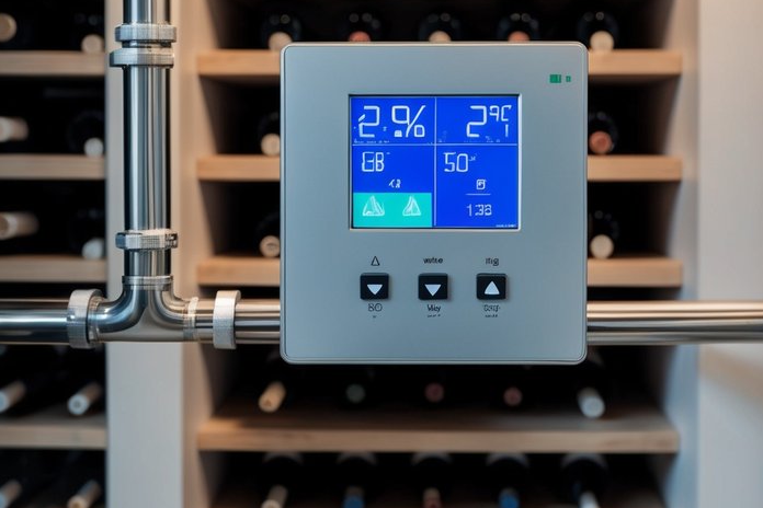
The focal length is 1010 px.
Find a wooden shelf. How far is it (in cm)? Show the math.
Pixel: (596, 67)
Edges: (197, 67), (680, 67)
Apparent size = 680 - 197 = 483 px
Physical size: about 56.0 cm
Depth = focal length * physical size / apparent size = 1010 * 56.0 / 483 = 117.1 cm
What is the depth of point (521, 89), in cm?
79.4
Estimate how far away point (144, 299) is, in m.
0.893
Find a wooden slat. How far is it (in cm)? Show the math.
Pixel: (595, 168)
Edges: (201, 168), (679, 168)
Apparent size = 679 - 201 = 478 px
Physical size: about 55.3 cm
Depth = focal length * physical size / apparent size = 1010 * 55.3 / 478 = 116.8 cm
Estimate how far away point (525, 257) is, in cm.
79.9
